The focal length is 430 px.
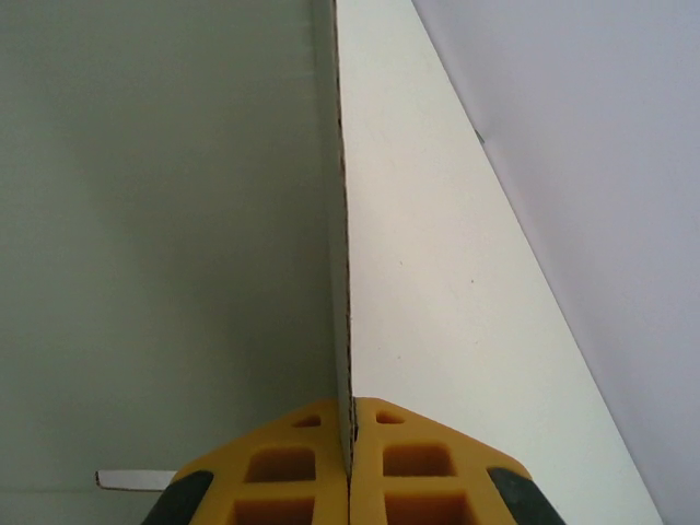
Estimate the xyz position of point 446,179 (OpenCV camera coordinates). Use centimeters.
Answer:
(7.3, -6.4, 33.2)

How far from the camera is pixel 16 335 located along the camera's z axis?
0.130 metres

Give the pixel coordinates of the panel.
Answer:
(165, 219)

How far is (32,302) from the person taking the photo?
13.2cm

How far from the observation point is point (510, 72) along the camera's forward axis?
385mm

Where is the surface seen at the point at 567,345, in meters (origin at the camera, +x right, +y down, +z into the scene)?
(0.214, 0.083, 0.422)

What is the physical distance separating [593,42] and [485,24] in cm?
9.2

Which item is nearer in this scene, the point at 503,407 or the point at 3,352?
the point at 3,352

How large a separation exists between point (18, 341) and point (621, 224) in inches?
17.19

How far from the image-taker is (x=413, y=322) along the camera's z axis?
270mm

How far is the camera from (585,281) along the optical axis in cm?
42.9

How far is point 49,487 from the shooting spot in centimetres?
12.8

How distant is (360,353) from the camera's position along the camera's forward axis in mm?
234

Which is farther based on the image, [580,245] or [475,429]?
[580,245]

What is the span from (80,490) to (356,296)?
0.148m

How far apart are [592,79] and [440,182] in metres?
0.162

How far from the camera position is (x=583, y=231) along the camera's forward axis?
1.340 ft

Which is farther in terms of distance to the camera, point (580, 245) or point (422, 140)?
point (580, 245)
